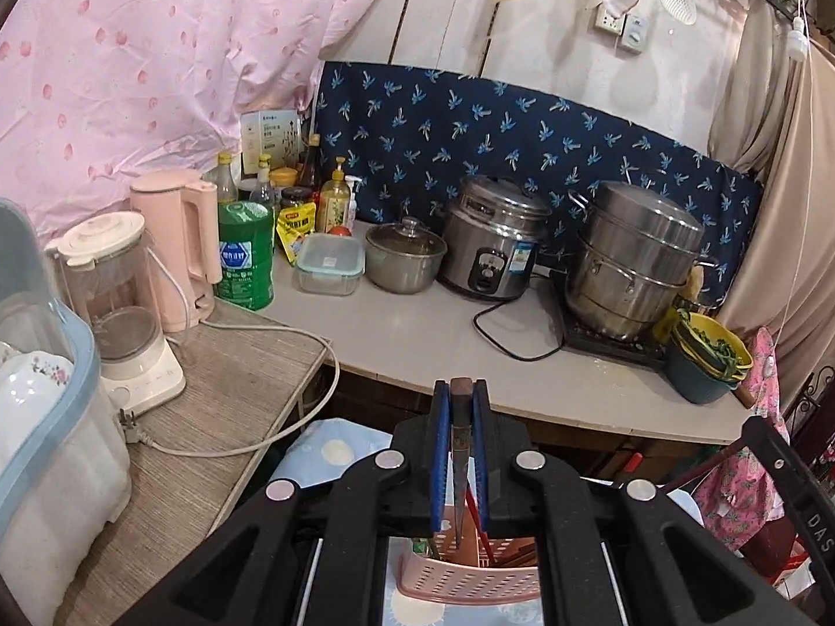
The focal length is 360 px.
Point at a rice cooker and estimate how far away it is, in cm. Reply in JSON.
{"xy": [496, 222], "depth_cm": 77.1}
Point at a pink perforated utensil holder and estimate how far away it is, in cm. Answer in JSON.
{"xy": [428, 579], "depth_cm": 26.5}
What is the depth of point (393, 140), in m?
0.977
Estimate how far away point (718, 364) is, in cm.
61.7
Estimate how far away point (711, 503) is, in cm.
73.6
